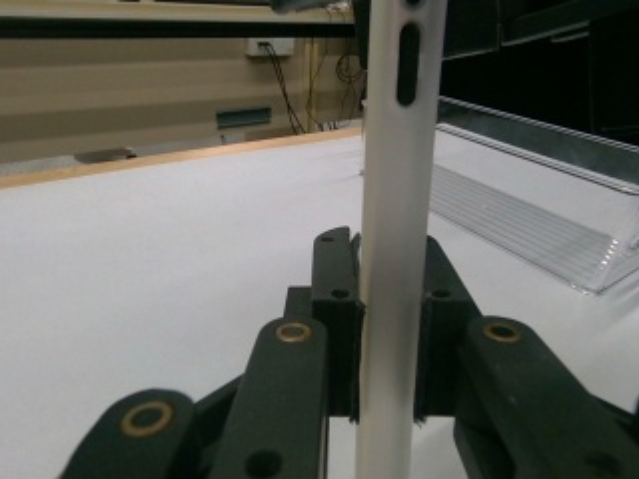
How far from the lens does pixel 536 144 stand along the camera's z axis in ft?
1.19

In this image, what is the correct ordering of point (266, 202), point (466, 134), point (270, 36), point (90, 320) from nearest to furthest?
point (90, 320)
point (466, 134)
point (266, 202)
point (270, 36)

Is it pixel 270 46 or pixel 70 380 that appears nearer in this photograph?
pixel 70 380

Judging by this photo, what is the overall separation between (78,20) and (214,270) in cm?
94.9

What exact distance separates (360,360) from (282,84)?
1.64 metres

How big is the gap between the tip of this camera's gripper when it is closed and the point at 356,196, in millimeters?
287

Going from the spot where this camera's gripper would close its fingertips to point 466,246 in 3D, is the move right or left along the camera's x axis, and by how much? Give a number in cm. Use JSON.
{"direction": "right", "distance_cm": 9.7}

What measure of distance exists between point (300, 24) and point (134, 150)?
26.56 inches

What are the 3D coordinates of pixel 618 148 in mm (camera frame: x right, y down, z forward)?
(224, -68, 317)

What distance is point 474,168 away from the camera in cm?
33.4

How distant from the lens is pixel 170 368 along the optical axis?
0.679 feet

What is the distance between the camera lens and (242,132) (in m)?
1.62

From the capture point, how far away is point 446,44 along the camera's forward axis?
129 mm

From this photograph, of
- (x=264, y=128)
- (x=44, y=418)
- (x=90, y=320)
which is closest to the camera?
(x=44, y=418)

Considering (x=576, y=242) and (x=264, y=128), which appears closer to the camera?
(x=576, y=242)

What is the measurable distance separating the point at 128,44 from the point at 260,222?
1218 mm

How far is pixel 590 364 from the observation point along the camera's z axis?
0.22m

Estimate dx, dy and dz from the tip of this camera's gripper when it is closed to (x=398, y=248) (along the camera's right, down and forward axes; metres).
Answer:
(0.002, -0.006, -0.038)

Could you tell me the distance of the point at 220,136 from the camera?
5.179 ft

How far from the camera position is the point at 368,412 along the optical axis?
85 mm

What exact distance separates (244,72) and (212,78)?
4.60 inches

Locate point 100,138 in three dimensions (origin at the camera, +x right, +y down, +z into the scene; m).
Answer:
(-0.687, -0.317, 1.371)

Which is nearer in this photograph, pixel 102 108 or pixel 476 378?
pixel 476 378

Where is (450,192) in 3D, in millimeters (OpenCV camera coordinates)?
(111, -40, 364)

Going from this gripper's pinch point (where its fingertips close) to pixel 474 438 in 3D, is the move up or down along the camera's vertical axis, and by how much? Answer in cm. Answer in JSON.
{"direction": "down", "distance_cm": 2.6}

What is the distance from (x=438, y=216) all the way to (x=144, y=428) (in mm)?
337

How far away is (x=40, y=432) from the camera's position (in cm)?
17.5
